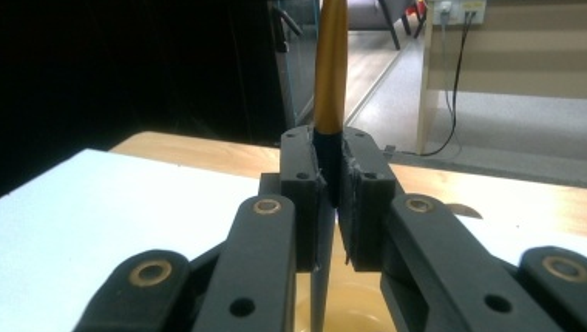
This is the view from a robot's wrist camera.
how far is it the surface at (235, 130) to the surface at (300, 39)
24.0 in
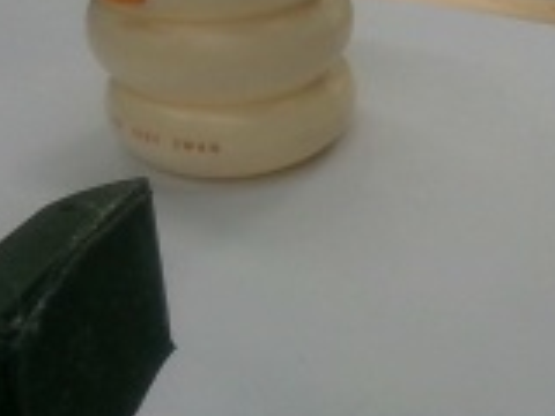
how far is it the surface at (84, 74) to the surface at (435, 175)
7.7 in
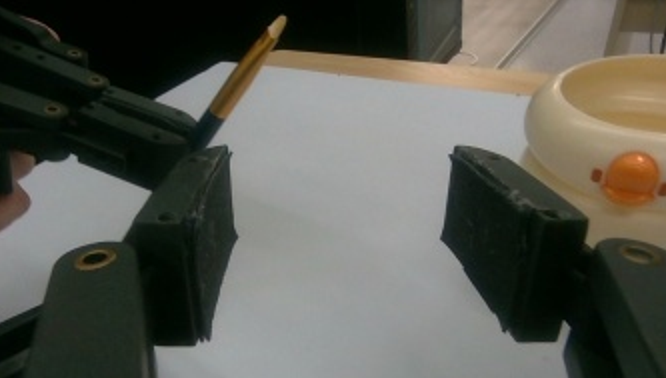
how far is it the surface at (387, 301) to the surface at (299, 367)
2.4 in
